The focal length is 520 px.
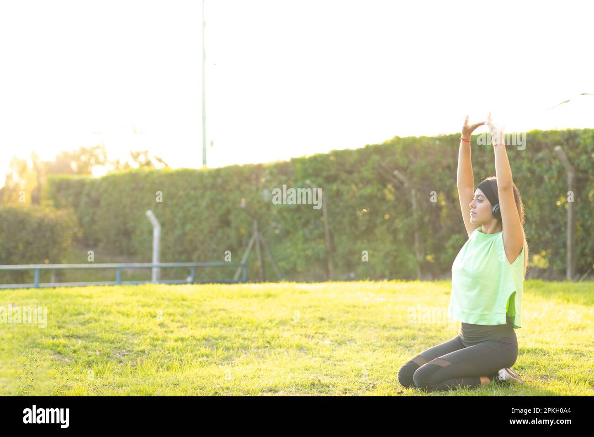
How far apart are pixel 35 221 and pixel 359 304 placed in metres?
10.4

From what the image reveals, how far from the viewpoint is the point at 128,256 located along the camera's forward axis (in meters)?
18.0

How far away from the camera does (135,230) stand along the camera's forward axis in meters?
17.4

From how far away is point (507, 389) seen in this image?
140 inches

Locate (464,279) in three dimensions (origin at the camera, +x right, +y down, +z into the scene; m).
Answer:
(1.16, 0.42, 3.63)

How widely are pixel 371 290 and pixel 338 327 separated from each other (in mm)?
2456

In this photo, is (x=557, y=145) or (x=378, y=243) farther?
(x=378, y=243)

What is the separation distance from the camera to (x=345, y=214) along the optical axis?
11.7 m

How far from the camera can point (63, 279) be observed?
49.3 feet

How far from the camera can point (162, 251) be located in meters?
16.0

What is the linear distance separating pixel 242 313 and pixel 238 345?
1.32m

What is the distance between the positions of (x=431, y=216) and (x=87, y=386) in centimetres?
794

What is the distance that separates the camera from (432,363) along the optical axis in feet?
11.8

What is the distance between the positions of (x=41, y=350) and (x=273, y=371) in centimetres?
231

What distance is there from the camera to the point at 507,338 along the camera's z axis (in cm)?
355

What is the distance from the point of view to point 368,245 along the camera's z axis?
447 inches

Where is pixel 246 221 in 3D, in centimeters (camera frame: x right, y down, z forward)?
(-133, 9, 1383)

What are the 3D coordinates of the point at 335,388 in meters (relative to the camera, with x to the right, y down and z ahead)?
(0.28, 1.26, 3.90)

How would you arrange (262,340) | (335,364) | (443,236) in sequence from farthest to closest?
(443,236)
(262,340)
(335,364)

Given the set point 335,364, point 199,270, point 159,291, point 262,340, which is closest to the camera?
point 335,364

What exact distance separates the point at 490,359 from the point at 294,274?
947 centimetres

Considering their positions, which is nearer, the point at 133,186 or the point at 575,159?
the point at 575,159

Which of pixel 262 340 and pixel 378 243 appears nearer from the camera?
pixel 262 340
